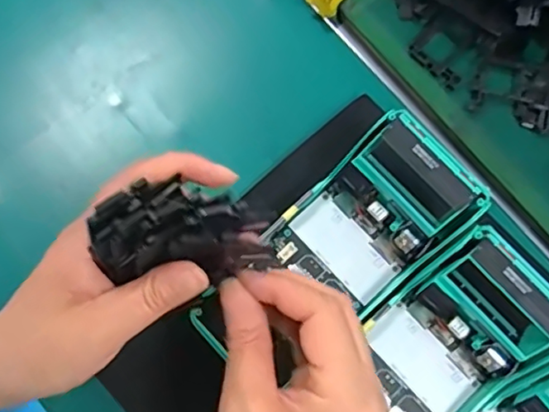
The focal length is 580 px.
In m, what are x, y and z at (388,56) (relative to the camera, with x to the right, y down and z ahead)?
(0.078, -0.102, 0.404)

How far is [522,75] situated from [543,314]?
0.172m

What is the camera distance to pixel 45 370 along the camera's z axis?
0.248m

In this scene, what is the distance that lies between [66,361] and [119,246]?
5.7 cm

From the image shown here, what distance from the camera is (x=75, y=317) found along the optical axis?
247 millimetres

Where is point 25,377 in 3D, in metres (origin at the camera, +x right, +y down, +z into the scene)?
(-0.108, 0.075, 0.251)

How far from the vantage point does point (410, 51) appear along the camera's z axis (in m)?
0.398

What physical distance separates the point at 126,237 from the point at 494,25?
287 mm

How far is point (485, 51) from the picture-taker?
0.394m

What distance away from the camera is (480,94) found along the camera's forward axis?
39.0 cm

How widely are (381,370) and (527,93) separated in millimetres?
205

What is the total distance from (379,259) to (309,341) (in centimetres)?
12.4

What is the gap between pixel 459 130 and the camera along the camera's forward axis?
0.391m

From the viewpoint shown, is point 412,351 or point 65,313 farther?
point 412,351

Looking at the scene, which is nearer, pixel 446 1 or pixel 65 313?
pixel 65 313

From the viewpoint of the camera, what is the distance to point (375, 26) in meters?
0.405

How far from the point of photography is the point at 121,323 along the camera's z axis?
25.0 centimetres

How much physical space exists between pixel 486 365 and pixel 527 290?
0.174ft

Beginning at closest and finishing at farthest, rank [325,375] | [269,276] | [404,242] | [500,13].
[325,375]
[269,276]
[404,242]
[500,13]

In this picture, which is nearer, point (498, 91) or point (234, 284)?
point (234, 284)

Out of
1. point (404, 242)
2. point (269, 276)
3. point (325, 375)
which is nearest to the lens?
point (325, 375)

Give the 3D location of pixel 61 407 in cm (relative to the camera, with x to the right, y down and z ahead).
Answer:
(-15.0, 14.1, 40.6)

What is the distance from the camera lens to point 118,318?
24.9cm
